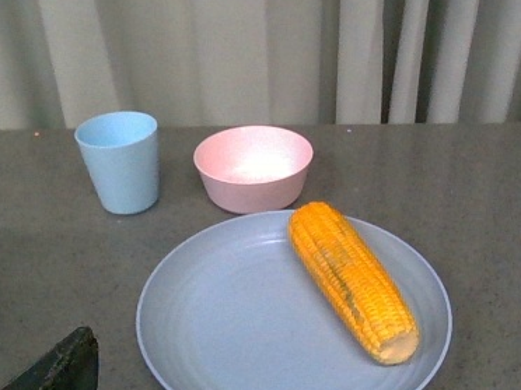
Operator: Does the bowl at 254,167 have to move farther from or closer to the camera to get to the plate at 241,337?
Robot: closer
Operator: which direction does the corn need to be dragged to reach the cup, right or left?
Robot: left
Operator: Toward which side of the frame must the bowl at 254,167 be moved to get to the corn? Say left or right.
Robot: right
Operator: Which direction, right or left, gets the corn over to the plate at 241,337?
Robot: left
